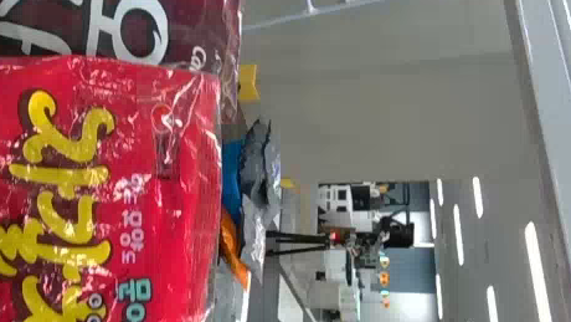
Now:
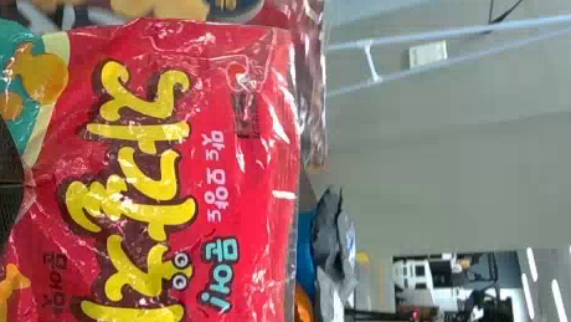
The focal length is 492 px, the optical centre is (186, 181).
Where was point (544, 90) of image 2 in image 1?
[463, 32]
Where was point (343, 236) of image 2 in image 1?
[269, 165]
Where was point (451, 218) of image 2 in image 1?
[370, 149]
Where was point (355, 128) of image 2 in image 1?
[288, 59]
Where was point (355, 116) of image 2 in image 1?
[289, 47]
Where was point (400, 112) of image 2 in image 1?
[331, 46]
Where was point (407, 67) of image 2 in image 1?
[343, 0]
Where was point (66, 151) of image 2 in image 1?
moved
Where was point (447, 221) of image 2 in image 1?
[366, 153]
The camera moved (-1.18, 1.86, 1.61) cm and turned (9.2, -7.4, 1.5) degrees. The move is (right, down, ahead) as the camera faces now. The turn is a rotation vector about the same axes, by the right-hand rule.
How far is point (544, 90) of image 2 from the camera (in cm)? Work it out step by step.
In image 1: (463, 32)
Lens distortion: small
With the camera's turn undone = (463, 32) rotated by (-9.2, 7.4, -1.5) degrees = (538, 98)
Shift in y = 98 − 90 = 8 px, too small to triangulate
Estimated depth ≈ 140.0 cm
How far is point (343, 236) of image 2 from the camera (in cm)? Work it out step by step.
In image 1: (269, 165)
Lens distortion: small
With the camera's turn undone = (269, 165) rotated by (-9.2, 7.4, -1.5) degrees = (338, 242)
Shift in y = 242 − 236 = 6 px, too small to triangulate
Estimated depth ≈ 140.2 cm
